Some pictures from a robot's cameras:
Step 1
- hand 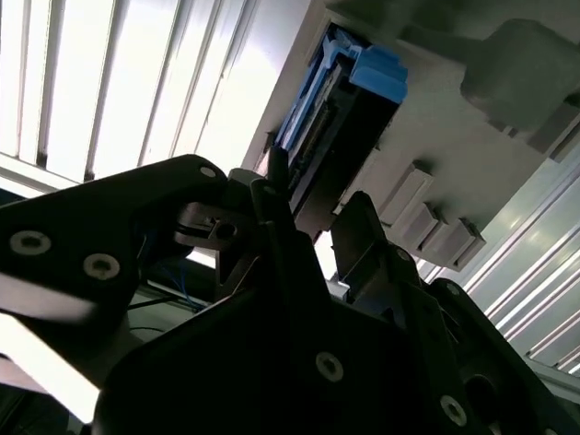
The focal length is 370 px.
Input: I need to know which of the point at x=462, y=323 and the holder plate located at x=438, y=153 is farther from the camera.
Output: the holder plate located at x=438, y=153
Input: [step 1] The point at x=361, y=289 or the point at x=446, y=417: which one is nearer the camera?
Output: the point at x=446, y=417
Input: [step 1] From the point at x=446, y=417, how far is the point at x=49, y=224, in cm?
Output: around 8.3 cm
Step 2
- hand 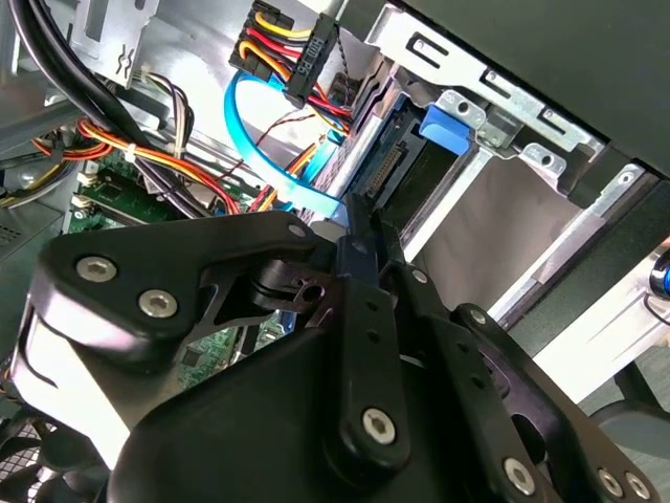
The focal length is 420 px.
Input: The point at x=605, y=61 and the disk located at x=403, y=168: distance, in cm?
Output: around 6.6 cm
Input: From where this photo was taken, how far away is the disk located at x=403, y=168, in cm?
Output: around 15.1 cm
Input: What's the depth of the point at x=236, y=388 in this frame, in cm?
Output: around 6.9 cm
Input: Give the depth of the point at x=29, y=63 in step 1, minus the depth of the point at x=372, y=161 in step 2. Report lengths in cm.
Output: 10.6 cm
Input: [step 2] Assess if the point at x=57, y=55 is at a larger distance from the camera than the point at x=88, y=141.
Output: no
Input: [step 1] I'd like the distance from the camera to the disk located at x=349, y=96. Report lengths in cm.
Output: around 11.4 cm
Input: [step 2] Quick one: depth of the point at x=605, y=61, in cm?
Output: around 11.3 cm
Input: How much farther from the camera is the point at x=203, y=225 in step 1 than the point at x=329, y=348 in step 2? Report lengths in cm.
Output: 2.3 cm
